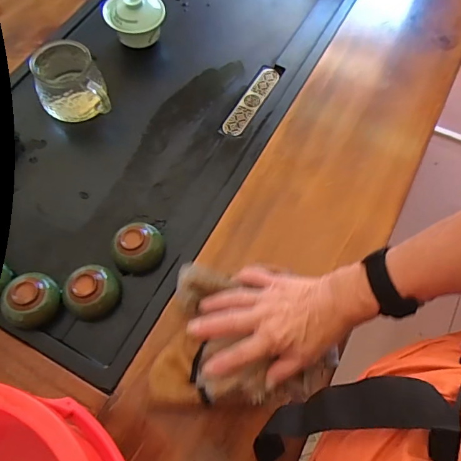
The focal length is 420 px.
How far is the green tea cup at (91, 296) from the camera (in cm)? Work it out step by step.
Opposite edges: (62, 292), (121, 292)
Physical size ≈ 6.8 cm
Size in the image = 121 - 62 = 59 px
Distance from the camera = focal length * physical size / size in the image = 420 * 6.8 / 59 = 48.4 cm
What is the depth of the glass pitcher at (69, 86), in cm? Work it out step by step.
Opposite edges: (52, 41), (83, 122)
Physical size ≈ 12.0 cm
Size in the image = sqrt((83 - 52)^2 + (122 - 41)^2) = 87 px
Distance from the camera = focal length * physical size / size in the image = 420 * 12.0 / 87 = 57.9 cm
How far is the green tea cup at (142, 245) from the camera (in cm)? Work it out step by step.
Opposite edges: (112, 248), (165, 248)
Physical size ≈ 6.5 cm
Size in the image = 165 - 112 = 53 px
Distance from the camera = focal length * physical size / size in the image = 420 * 6.5 / 53 = 51.5 cm
